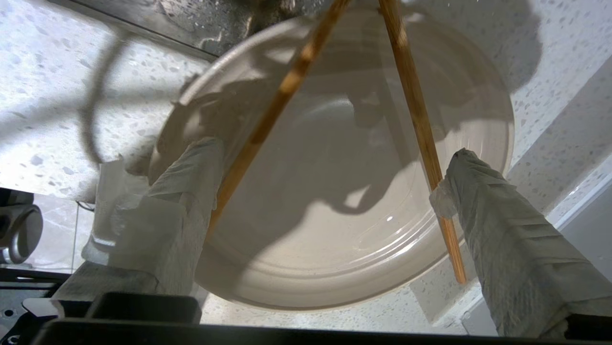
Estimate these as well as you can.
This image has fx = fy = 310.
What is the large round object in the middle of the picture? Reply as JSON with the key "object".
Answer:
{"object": "plate"}
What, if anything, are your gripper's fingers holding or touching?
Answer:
Each finger appears to have a wooden chopstick against it.
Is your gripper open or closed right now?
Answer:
Your gripper is open, with its two fingers spread apart.
Where along the depth axis is the point at <211, 75>, counting from the camera? No need to be exact. Tell me briefly.
Answer:
The camera depth at the point at <211, 75> is 14 cm.
Estimate depth: the point at <575, 146>. No need to be exact. Use a full sentence.
Answer:
The point at <575, 146> appears at a camera distance of 19 cm.
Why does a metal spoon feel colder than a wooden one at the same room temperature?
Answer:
Metal conducts heat away from your hand faster than wood does.
Guess how far the cream plate at pixel <335, 230> is from the lens. No need to be exact. Use a full sentence.
Answer:
The cream plate at pixel <335, 230> sits 22 cm from the camera.
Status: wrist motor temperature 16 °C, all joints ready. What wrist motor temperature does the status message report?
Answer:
16 °C
